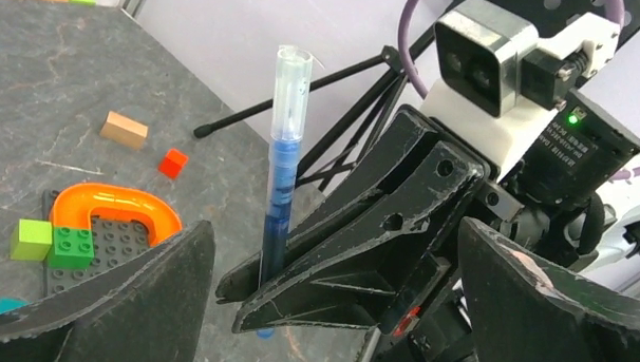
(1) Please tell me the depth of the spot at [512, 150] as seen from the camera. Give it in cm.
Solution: Its depth is about 20.3 centimetres.
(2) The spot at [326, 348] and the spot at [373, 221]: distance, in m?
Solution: I get 0.394 metres.
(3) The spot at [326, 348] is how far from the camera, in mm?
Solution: Depth: 550 millimetres.
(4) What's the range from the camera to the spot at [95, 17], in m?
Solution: That's 0.777 metres.
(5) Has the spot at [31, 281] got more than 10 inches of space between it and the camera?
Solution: Yep
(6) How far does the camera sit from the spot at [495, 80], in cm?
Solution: I'd say 19.0 centimetres.
